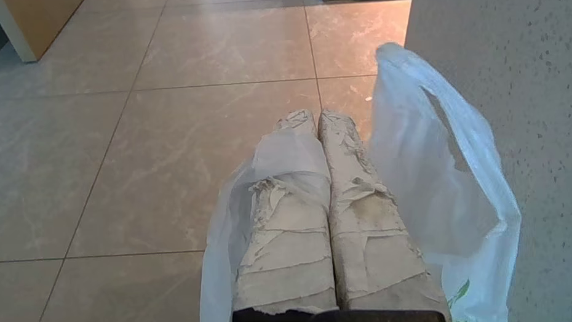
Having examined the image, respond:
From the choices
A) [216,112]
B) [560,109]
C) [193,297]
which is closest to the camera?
[560,109]

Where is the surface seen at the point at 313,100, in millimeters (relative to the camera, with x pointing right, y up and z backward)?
(84, 185, -1219)

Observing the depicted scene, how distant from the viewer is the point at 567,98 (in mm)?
227

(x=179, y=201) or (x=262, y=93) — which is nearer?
(x=179, y=201)

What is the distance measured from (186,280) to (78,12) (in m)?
1.465

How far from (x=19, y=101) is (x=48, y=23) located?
415 millimetres

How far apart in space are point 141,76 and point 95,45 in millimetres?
335

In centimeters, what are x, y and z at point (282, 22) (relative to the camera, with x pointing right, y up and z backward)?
(-1.8, 55.5, -157.9)

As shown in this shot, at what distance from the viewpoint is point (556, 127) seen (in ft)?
0.785

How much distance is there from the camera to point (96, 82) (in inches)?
52.95

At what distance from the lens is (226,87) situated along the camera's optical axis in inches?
50.84

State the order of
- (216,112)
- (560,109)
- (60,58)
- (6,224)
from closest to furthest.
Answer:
1. (560,109)
2. (6,224)
3. (216,112)
4. (60,58)

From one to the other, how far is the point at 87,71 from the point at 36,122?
285 millimetres

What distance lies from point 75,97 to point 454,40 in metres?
1.248

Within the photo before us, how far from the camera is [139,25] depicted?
1615 mm

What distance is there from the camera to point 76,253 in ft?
2.900

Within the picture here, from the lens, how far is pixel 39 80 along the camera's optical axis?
4.474 feet

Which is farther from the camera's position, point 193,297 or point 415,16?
point 193,297

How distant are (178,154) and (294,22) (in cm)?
79.3

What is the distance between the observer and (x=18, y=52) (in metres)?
1.403

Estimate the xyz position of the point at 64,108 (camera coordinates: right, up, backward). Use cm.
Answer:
(-70.9, 16.9, -125.1)

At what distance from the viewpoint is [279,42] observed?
4.853ft

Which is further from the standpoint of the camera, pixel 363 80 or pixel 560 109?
pixel 363 80
